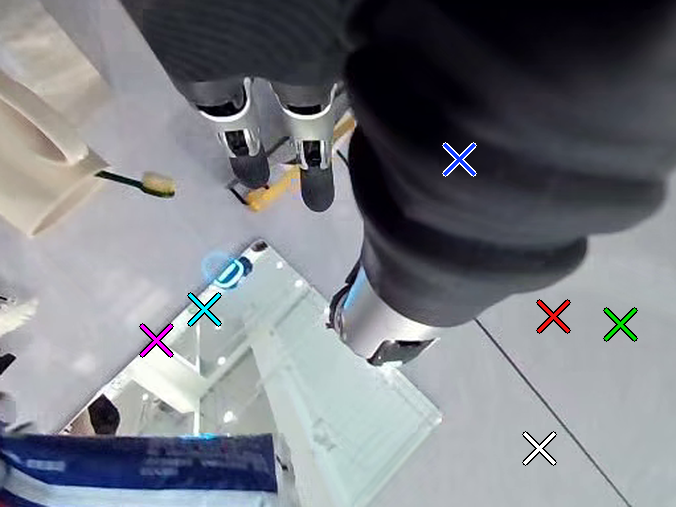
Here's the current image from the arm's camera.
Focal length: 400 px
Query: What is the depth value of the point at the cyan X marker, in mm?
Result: Estimated at 710 millimeters.
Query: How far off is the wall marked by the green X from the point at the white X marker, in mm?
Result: Best guess: 353 millimeters.
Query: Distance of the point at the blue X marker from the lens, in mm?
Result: That's 61 millimeters.
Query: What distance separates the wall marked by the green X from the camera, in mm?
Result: It's 890 millimeters away.
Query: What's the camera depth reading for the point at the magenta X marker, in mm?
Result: About 691 millimeters from the camera.
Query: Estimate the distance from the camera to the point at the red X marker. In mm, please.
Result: Around 835 millimeters.
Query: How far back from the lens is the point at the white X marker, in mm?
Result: Close to 925 millimeters.
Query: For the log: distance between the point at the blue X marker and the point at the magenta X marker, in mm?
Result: Estimated: 727 millimeters.
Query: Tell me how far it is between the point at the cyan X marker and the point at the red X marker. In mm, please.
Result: It's about 715 millimeters.
